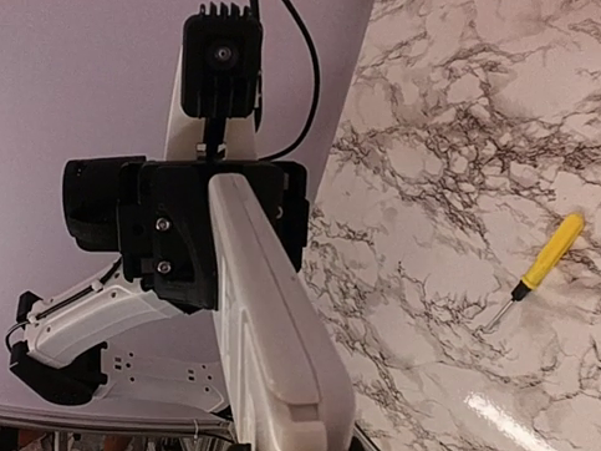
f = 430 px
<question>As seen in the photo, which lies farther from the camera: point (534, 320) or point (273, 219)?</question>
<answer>Point (534, 320).</answer>
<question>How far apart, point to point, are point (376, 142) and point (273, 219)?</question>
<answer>451 mm.</answer>
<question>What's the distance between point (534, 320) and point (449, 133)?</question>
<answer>249 mm.</answer>
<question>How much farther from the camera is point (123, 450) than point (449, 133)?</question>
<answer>697 mm.</answer>
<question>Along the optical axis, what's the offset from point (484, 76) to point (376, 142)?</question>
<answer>163 mm.</answer>
